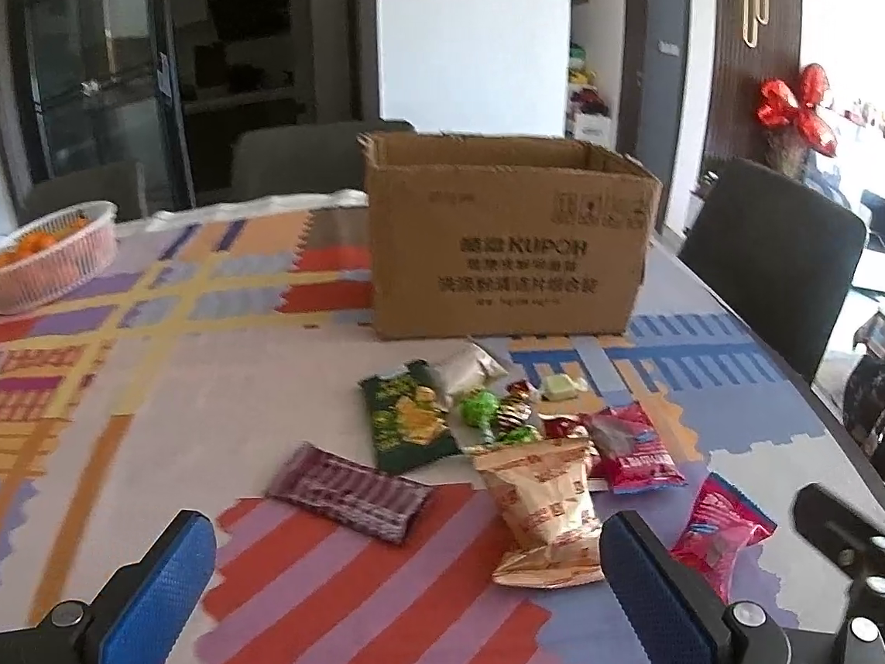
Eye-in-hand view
Which is longer, physically speaking: the cardboard box near [492, 236] or the green cracker packet?
A. the green cracker packet
B. the cardboard box
B
Across the image, toward the green cracker packet, which way does the white basket near [15, 288] need to go? Left or right?
A. right
B. left
A
If you start at the green cracker packet and move toward the cardboard box near [492, 236] in the picture, do you go down or up?
A. down
B. up
B
From the camera's view, to reach the cardboard box near [492, 236], which way must the white basket near [15, 288] travel horizontally?
A. left
B. right
B
Would carrying the white basket near [15, 288] to the green cracker packet move it farther from the camera or closer to the camera?
A. closer
B. farther
A
Is the white basket near [15, 288] located up or down from the green cracker packet, as seen in the picture?
A. down
B. up
B
